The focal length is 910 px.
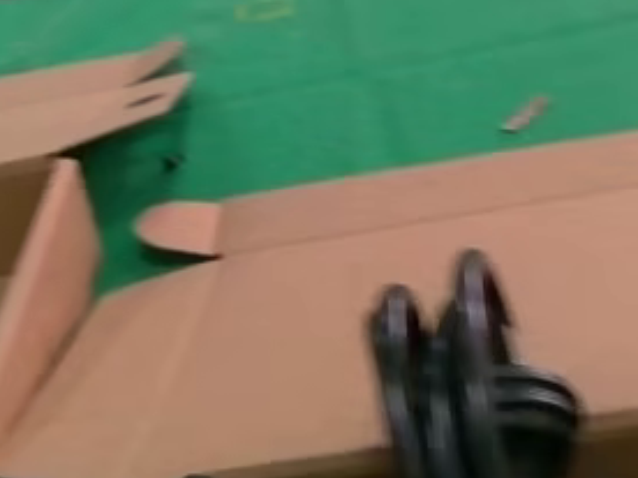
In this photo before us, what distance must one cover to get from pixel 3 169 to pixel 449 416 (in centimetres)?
26.9

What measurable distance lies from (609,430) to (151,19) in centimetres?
49.4

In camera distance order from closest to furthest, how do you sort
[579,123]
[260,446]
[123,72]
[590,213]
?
1. [260,446]
2. [590,213]
3. [579,123]
4. [123,72]

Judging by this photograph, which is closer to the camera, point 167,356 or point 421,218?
point 167,356

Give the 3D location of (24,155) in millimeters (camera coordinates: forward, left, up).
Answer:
(403, 130, 37)

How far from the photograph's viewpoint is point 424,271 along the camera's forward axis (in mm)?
354

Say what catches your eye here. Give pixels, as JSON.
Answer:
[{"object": "cord", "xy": [454, 407]}]

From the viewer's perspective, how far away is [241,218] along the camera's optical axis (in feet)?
1.386

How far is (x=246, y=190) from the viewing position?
1.464 feet

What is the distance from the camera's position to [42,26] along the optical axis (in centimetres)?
67.4

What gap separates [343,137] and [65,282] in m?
0.170

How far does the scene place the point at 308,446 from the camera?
0.255m

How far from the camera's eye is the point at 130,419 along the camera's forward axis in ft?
0.943

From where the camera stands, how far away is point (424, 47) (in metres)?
0.536

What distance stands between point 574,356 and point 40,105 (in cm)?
39.3

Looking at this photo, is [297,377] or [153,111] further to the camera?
[153,111]

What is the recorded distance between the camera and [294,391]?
0.287 m

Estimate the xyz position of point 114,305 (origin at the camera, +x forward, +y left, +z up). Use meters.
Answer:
(0.378, 0.083, -0.027)
